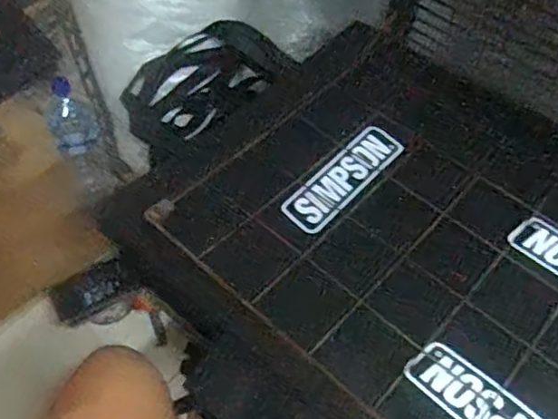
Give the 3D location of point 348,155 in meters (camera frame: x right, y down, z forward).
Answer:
(0.113, -0.089, 0.988)

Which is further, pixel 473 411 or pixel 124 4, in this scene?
pixel 124 4

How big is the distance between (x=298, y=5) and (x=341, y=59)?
0.365m

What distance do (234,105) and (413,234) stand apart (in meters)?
0.494

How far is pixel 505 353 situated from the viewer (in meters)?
0.788

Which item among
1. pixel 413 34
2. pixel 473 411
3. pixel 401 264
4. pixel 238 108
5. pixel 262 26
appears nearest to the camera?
pixel 473 411

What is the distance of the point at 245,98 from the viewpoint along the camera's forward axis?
1210 millimetres

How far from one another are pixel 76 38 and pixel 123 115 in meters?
0.174

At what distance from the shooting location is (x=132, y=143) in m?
1.186

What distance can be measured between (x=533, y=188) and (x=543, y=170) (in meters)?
0.033

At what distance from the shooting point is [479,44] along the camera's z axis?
1.045 meters

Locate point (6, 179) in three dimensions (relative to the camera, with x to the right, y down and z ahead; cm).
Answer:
(-60.3, -6.7, 129.7)

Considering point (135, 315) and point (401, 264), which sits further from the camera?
point (135, 315)

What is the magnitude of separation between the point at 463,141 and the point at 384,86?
0.179m

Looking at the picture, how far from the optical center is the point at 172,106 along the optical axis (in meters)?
1.155

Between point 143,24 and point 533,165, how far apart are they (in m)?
0.741

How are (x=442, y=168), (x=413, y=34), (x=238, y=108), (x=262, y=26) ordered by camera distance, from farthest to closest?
(x=262, y=26) > (x=238, y=108) > (x=413, y=34) > (x=442, y=168)

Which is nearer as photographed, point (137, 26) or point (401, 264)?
point (401, 264)

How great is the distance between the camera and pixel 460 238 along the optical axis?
2.893 ft

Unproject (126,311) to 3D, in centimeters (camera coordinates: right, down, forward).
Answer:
(-29.1, 19.4, 112.7)

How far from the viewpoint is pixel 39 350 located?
41.49 inches

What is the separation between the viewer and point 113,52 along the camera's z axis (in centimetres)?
114.3

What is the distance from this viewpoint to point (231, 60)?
3.818ft
